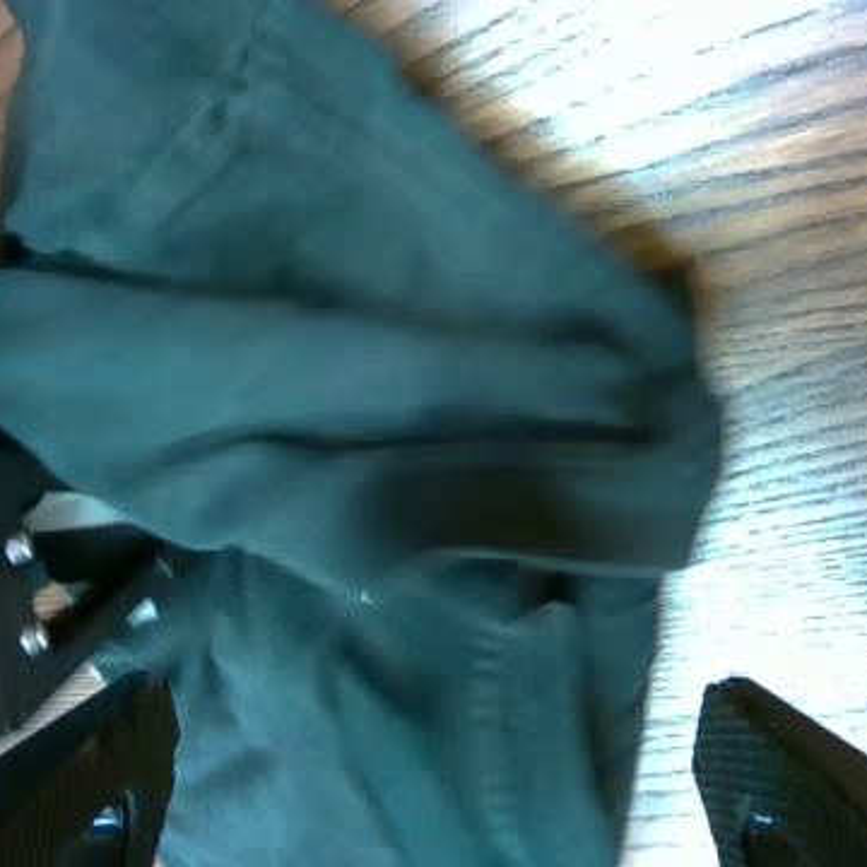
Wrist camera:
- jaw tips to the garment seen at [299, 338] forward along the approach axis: 107 mm.
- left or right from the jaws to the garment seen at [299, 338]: Left.
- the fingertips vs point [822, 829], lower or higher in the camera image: Higher.
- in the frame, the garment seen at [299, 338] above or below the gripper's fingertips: Above.
